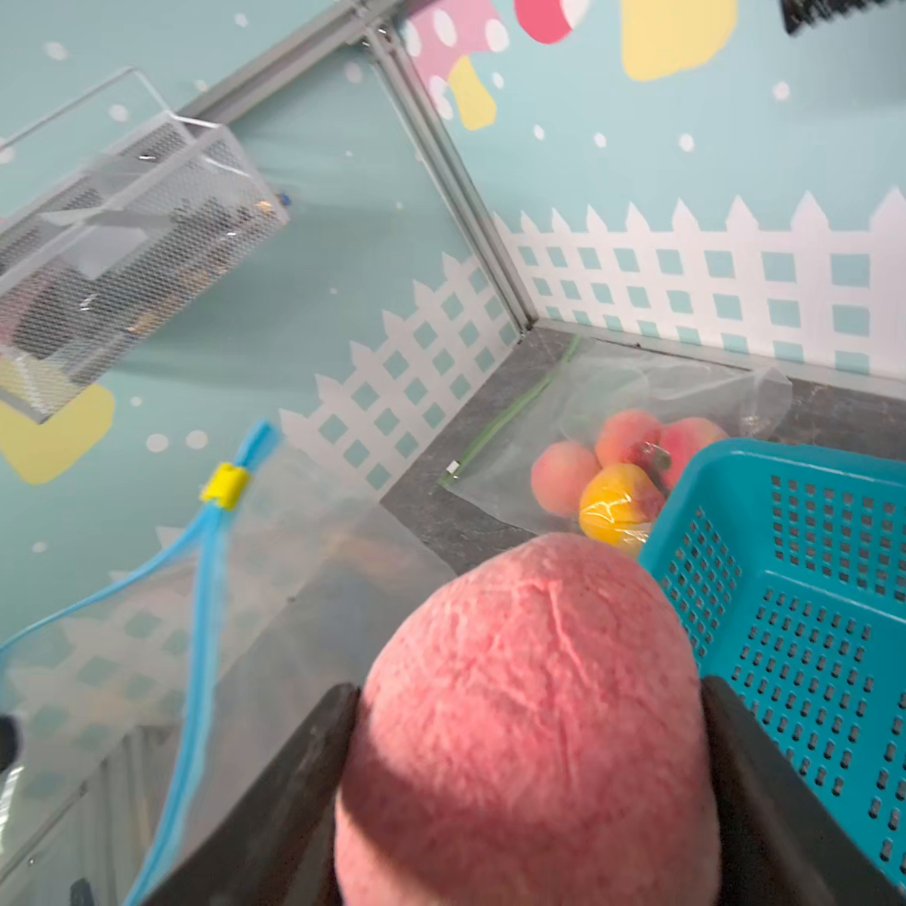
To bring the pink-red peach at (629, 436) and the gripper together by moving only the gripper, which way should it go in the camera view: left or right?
Right.
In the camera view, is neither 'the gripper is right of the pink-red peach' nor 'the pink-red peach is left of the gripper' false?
No.
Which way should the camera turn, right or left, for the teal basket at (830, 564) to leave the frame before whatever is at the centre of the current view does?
Left.
